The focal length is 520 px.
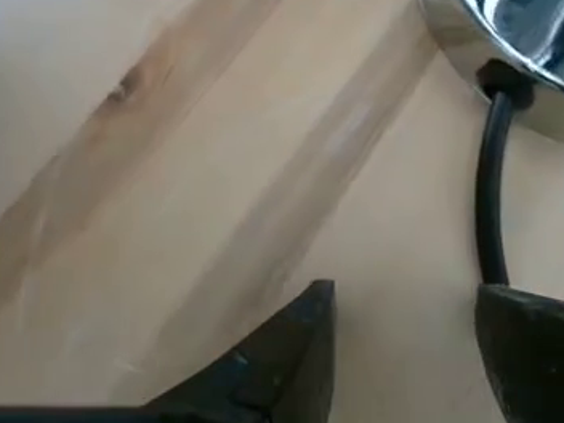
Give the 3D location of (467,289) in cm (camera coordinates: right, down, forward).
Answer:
(3.9, 1.6, 10.4)

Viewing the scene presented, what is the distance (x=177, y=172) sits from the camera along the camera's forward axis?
4.58 inches

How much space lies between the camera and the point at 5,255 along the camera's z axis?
0.380 feet

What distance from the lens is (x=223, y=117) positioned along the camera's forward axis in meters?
0.12

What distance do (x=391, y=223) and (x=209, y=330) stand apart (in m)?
0.04

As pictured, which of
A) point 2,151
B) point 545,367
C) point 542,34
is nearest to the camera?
point 545,367

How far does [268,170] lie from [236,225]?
0.01m

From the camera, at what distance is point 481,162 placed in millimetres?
107

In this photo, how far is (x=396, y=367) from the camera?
0.336 feet

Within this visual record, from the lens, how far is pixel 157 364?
0.353 feet

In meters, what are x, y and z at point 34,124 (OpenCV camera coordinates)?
(-0.055, -0.019, 0.122)

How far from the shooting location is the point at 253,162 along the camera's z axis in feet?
0.38

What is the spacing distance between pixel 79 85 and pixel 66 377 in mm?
64

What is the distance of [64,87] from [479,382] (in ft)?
0.36

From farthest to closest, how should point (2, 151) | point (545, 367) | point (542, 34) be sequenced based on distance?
point (2, 151), point (542, 34), point (545, 367)

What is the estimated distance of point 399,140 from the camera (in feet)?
0.37

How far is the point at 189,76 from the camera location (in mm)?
122

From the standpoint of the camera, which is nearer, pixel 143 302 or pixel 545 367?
pixel 545 367

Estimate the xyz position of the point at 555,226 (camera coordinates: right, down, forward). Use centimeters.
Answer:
(5.9, 0.3, 10.6)

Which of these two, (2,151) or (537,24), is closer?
(537,24)

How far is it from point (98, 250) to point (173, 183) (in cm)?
2.1

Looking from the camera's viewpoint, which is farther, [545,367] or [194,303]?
[194,303]

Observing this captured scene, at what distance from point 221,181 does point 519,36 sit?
0.07 meters
